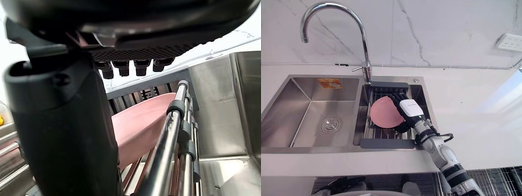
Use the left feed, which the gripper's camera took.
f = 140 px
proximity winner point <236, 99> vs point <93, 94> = point <93, 94>
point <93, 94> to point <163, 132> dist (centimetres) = 4.7
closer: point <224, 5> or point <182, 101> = point <224, 5>
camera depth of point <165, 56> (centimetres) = 7.9
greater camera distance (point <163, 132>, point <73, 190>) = point <163, 132>
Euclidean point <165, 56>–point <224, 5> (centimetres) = 3.8
